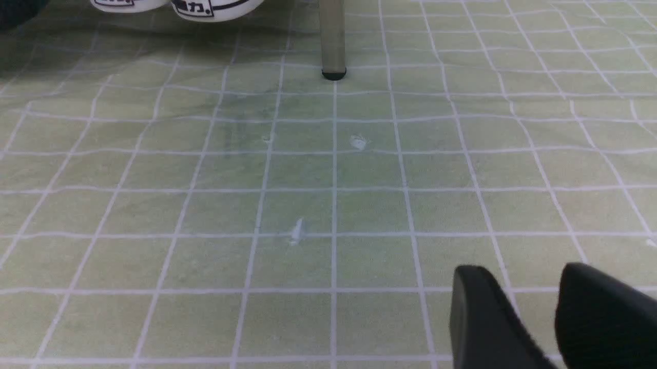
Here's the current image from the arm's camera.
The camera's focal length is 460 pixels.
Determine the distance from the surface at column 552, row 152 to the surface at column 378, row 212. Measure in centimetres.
Roughly 14 centimetres.
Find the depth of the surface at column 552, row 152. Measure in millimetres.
Roughly 326 millimetres.
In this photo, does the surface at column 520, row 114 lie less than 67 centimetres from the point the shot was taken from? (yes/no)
Yes.
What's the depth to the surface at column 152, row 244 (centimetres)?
Roughly 28 centimetres.
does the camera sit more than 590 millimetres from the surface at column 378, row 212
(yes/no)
No.
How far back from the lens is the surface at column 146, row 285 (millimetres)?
Roughly 257 millimetres.
